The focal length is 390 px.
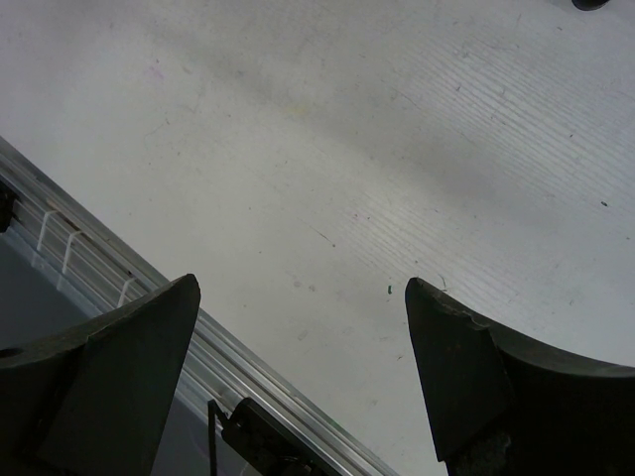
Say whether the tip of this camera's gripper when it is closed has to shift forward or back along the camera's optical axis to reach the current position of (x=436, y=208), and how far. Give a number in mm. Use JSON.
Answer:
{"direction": "forward", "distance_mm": 156}

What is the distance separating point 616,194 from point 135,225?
0.443m

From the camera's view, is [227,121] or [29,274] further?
[29,274]

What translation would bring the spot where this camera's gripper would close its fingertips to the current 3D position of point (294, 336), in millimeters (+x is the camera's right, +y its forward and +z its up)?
(-17, 237, -76)

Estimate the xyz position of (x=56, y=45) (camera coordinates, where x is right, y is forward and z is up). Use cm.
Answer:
(-28.6, 42.0, 21.7)

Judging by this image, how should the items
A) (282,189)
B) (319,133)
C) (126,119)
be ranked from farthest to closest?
(126,119)
(282,189)
(319,133)

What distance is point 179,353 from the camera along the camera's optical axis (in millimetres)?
130

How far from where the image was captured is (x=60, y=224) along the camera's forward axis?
0.490m

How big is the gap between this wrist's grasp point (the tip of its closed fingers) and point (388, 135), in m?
0.197

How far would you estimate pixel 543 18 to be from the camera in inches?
9.89

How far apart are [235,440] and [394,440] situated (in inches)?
7.54

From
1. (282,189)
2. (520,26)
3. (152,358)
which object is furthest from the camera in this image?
(282,189)

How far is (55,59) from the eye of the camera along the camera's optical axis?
1.395 ft

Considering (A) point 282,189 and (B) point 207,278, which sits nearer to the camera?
(A) point 282,189

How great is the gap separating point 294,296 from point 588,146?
263 mm

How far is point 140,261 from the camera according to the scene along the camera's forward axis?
450 millimetres

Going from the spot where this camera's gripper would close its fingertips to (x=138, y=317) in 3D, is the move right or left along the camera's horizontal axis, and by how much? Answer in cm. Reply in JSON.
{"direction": "left", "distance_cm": 4.1}

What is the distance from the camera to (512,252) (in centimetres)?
29.1

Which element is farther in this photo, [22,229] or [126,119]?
[22,229]

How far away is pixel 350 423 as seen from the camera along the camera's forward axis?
15.13 inches

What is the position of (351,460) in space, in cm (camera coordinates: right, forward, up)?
(3.5, 39.7, -22.3)

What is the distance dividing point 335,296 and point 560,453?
0.297 m

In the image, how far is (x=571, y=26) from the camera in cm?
24.7

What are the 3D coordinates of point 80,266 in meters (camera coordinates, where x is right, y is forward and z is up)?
(-0.304, 0.494, -0.029)

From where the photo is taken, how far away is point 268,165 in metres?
0.354

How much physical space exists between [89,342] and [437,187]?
268 mm

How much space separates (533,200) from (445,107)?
93mm
